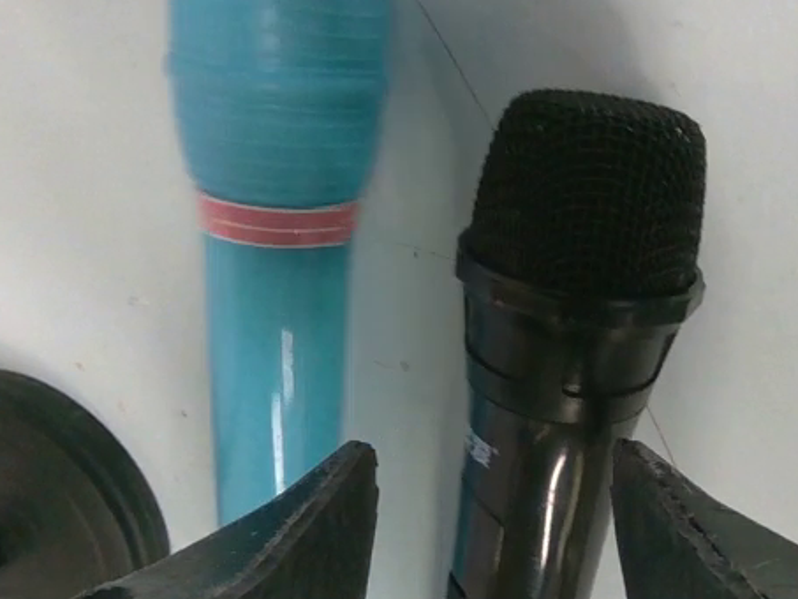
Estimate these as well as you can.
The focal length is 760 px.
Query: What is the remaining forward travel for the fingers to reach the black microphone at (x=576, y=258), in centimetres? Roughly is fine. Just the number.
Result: 2
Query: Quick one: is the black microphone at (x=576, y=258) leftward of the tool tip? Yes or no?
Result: no
